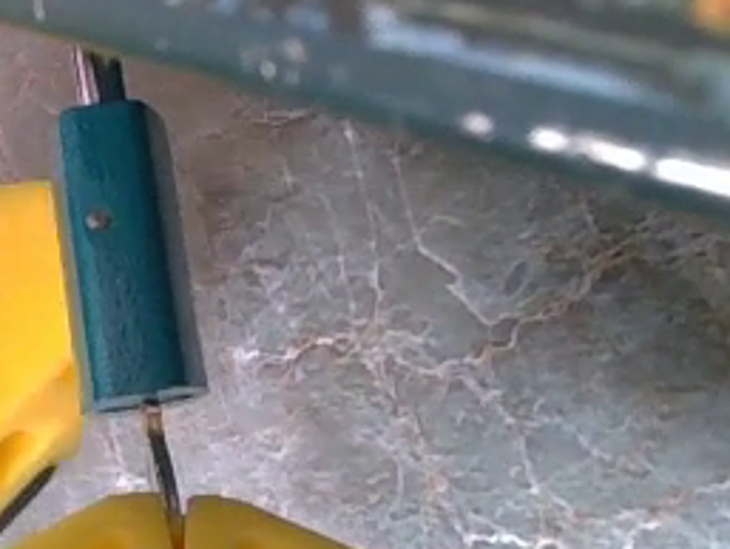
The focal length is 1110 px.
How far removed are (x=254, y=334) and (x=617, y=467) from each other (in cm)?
5.3

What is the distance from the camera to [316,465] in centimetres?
14.7

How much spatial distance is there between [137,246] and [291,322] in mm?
59

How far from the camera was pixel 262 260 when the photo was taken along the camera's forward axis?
148 mm

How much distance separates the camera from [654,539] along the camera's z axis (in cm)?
11.6

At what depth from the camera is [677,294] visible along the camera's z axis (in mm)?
110

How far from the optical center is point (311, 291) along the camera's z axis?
0.143 m

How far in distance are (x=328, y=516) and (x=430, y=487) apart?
1.8 cm

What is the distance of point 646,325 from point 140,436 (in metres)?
0.088

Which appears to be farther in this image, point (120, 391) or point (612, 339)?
point (612, 339)

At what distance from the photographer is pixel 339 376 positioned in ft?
0.465

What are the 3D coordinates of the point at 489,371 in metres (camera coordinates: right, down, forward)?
(0.013, 0.010, 0.126)

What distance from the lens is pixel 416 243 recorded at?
0.130 meters

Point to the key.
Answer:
[166,467]

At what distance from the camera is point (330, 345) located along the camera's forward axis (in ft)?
0.467

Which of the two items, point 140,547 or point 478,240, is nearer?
point 140,547

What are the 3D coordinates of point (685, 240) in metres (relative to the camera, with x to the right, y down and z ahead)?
(0.029, -0.004, 0.109)
